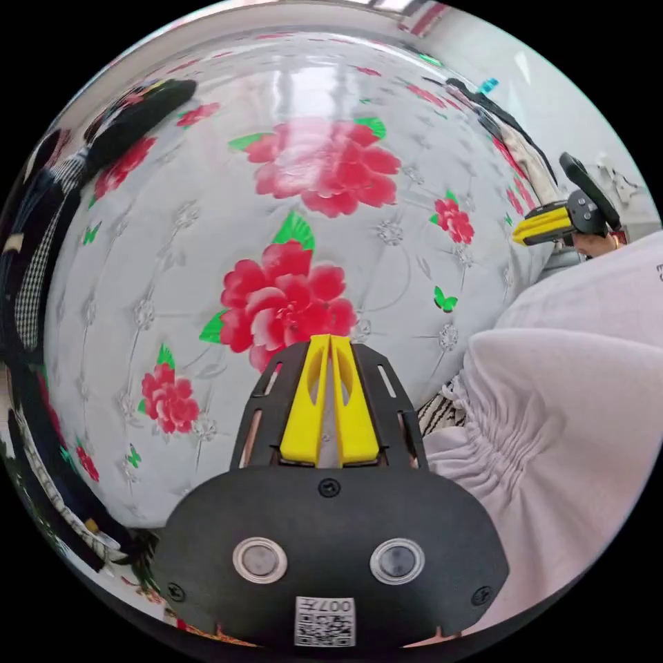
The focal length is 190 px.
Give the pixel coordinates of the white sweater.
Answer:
[573,414]

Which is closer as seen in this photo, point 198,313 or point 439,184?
point 198,313

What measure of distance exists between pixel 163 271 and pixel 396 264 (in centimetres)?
26.2

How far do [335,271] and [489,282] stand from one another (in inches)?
9.61

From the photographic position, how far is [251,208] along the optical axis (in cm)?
17.1

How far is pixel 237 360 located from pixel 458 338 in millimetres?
261

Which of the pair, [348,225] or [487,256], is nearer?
[348,225]

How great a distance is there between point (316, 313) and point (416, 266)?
13.1 centimetres

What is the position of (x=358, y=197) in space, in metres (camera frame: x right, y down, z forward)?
(0.029, -0.162, 0.194)

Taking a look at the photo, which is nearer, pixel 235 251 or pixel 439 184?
pixel 235 251

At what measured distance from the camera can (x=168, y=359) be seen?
16.1cm

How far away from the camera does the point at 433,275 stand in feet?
0.700

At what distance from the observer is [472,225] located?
0.231m

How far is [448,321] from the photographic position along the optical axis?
0.217m

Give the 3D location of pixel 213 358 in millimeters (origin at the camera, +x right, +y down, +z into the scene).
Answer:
(-120, 22, 172)

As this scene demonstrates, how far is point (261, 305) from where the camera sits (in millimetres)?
180

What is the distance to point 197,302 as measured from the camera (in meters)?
0.167

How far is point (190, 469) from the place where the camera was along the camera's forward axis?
161mm

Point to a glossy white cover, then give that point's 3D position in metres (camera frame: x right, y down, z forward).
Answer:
(207, 228), at (-0.135, -0.116, 0.163)
